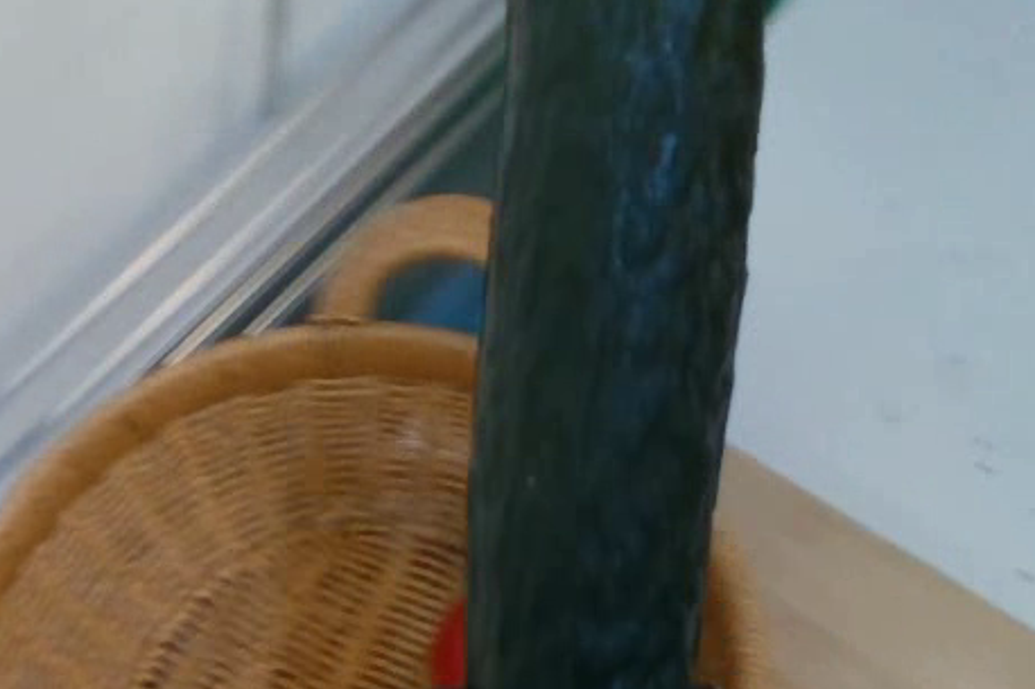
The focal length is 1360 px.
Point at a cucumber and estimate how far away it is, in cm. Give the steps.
Location: (631, 118)
Edges: (473, 464), (716, 484)
Size in the image = √((716 - 473)² + (484 - 464)²) = 244 px
Real size ≈ 2.8 cm
Distance = focal length · real size / size in the image = 1360 · 2.8 / 244 = 15.6 cm
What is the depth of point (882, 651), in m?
0.48
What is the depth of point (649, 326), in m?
0.15
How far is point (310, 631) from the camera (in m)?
0.52
